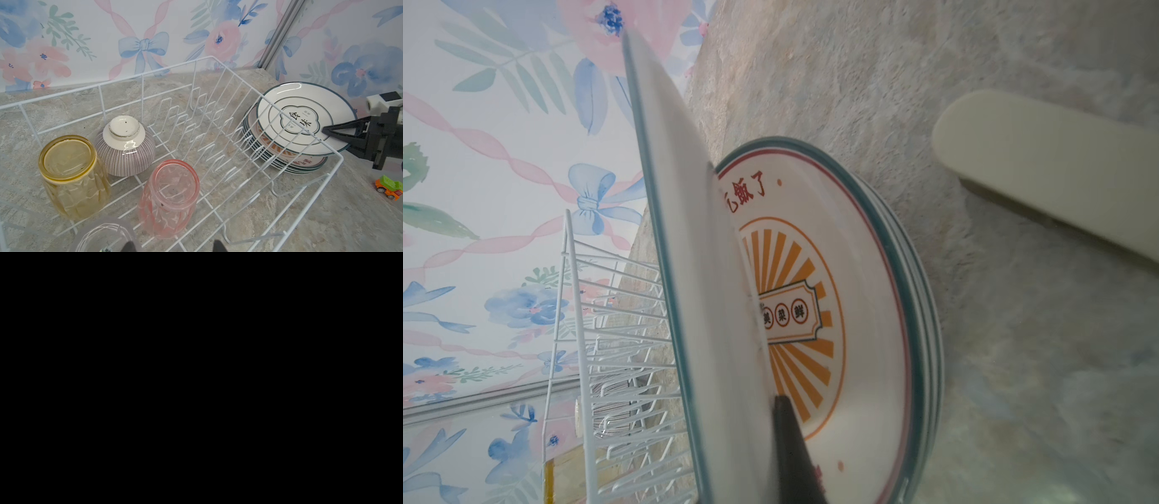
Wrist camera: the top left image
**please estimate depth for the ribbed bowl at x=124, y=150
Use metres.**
0.279 metres.

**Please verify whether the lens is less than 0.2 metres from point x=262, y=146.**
No.

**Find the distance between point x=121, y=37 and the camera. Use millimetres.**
462 millimetres.

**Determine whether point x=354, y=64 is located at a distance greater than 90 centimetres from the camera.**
No.

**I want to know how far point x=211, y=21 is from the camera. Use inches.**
23.0 inches.

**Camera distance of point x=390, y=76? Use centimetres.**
56.8 centimetres.

